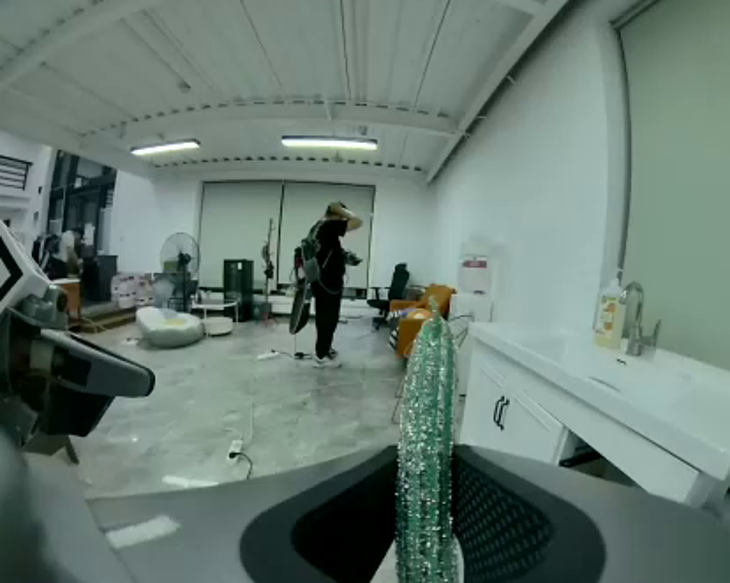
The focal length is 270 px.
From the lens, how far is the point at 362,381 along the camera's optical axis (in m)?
2.274

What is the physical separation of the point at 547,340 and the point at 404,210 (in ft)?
13.173

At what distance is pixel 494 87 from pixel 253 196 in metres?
4.259

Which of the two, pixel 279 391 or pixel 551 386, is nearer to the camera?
pixel 551 386

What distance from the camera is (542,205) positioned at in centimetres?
131.0

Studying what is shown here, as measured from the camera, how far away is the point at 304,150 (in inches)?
167.20

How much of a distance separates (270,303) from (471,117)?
393.9 centimetres

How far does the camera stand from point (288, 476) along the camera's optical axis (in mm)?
75

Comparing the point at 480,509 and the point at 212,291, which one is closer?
the point at 480,509

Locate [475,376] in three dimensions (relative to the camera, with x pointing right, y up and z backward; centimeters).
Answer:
(47.2, -37.2, -105.8)

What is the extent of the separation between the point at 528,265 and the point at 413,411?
5.453ft

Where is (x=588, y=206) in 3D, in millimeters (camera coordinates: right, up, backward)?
(990, 425, -931)

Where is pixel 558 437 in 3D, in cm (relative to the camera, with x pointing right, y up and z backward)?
(47.0, -37.2, -49.3)

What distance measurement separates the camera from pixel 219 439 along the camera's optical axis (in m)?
1.391

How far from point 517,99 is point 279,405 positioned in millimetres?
2891

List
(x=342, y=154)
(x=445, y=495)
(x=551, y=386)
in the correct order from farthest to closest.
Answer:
(x=342, y=154), (x=551, y=386), (x=445, y=495)

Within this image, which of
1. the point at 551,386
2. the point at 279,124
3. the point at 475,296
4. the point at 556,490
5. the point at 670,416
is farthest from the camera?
the point at 279,124

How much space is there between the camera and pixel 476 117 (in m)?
2.414

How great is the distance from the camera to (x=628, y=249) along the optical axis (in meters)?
0.793

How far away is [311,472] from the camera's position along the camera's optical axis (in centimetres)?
7.7

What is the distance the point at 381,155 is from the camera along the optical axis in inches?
163.52

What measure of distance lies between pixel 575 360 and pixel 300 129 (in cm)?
405.2

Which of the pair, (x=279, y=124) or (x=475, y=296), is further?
(x=279, y=124)
